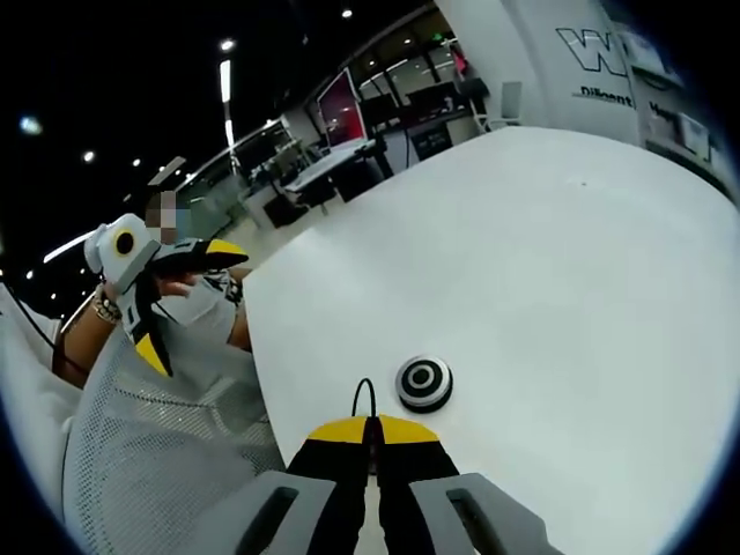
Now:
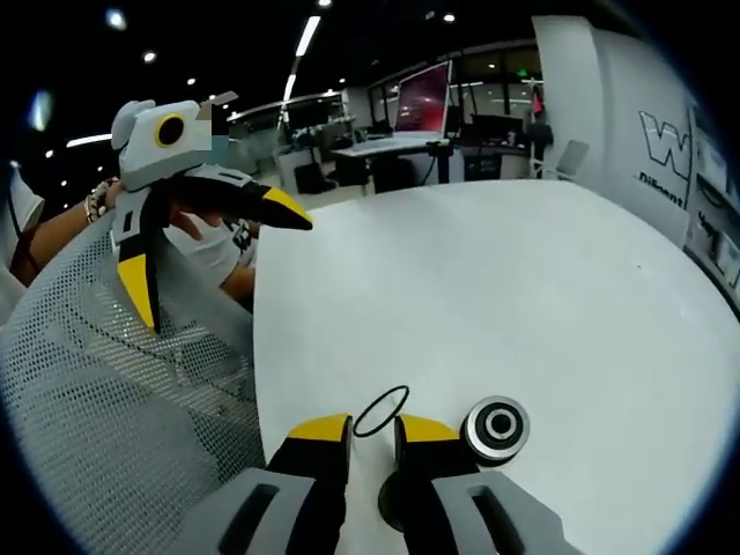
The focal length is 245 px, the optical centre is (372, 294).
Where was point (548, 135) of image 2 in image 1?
[481, 87]
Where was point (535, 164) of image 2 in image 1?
[481, 119]
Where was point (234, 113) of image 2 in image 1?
[188, 176]
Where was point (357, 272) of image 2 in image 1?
[319, 289]
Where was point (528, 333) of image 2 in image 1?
[458, 290]
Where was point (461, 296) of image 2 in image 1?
[398, 279]
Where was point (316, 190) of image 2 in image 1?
[291, 219]
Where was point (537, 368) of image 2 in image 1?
[467, 317]
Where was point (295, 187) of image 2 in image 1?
[270, 224]
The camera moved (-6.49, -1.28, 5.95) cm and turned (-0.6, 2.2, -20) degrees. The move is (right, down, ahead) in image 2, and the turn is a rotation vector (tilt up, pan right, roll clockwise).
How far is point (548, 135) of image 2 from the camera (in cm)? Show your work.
Same point in image 1: (481, 87)
Lens distortion: too large to triangulate
Depth by eye ~ 141.6 cm
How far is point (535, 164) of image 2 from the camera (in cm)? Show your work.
Same point in image 1: (481, 119)
Lens distortion: too large to triangulate
Depth by eye ~ 163.7 cm
